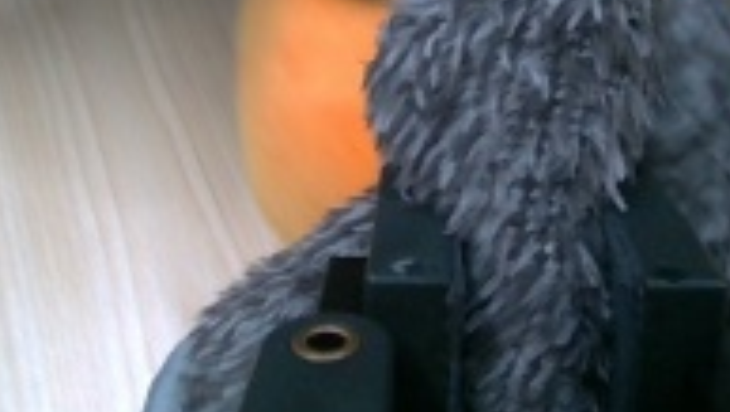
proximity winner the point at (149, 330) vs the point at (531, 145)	the point at (531, 145)
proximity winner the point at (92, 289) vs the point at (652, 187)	the point at (652, 187)
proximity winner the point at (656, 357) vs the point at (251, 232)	the point at (656, 357)
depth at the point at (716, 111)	91mm
